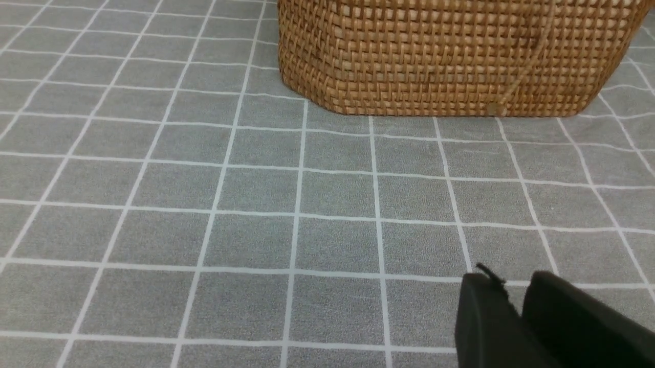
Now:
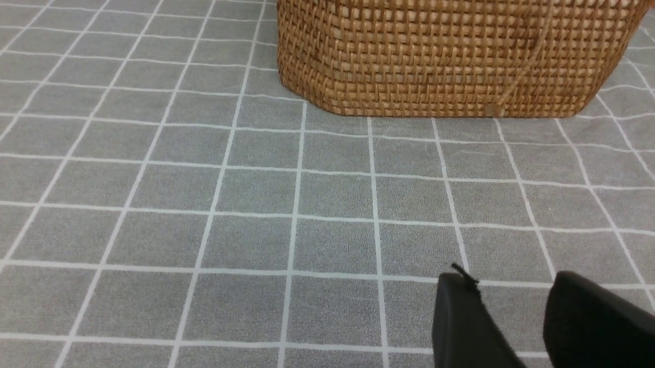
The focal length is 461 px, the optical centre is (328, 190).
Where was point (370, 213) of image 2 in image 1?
[372, 212]
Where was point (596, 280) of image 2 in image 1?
[599, 279]
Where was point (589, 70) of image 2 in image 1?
[591, 70]
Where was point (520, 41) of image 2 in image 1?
[521, 40]
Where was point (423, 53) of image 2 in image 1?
[425, 52]
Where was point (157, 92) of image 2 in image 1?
[158, 91]
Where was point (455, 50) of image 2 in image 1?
[457, 49]
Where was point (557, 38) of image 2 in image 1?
[558, 37]
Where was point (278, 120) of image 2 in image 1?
[279, 119]
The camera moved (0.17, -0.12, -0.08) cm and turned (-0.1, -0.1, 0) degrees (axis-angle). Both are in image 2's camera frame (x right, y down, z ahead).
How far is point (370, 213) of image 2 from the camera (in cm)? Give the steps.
Match in image 1: (372, 212)
Lens distortion: small
Without the rotation = (372, 212) rotated by (0.1, 0.1, 0) degrees = (373, 211)
Shift in x = 373 − 370 = 3 px, too small to triangulate
Depth ≈ 27.7 cm
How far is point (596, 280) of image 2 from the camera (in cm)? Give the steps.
Match in image 1: (599, 279)
Lens distortion: small
Without the rotation = (599, 279) rotated by (0.1, 0.1, 0) degrees = (600, 278)
Shift in x = 600 − 596 = 4 px, too small to triangulate
Depth ≈ 25.6 cm
